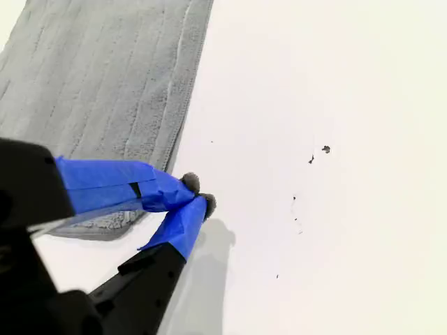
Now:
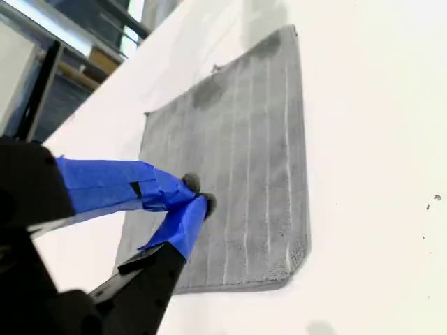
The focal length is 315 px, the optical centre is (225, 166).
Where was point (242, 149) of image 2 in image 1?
[123, 51]
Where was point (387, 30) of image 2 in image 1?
out of view
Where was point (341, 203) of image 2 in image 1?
[218, 142]
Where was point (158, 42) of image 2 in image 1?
out of view
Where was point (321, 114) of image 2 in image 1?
[229, 21]
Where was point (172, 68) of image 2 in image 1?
out of view
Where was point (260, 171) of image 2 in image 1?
[137, 84]
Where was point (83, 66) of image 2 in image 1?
out of view
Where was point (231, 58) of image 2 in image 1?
out of view
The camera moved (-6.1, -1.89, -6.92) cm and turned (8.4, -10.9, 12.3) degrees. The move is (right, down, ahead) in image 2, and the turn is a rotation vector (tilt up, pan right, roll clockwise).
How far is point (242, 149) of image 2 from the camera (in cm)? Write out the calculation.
Same point in image 1: (123, 51)
Lens distortion: small
With the camera's turn undone = (123, 51) rotated by (-8.4, 10.9, -12.3) degrees = (173, 121)
Shift in x = 173 − 242 = -69 px
Pixels from centre = 173 − 225 = -52 px
Depth = (focal length × move right − pixels from centre × move ahead) ÷ shift = (315 × (-6.1) − (-52) × (-6.92)) ÷ (-69) = (-1921.5 − 359.84) ÷ (-69) = -2281.34 ÷ (-69) = 33.1 cm
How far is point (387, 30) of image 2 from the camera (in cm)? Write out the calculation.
Same point in image 1: out of view, so can't triangulate
Estimated depth ≈ 26.6 cm
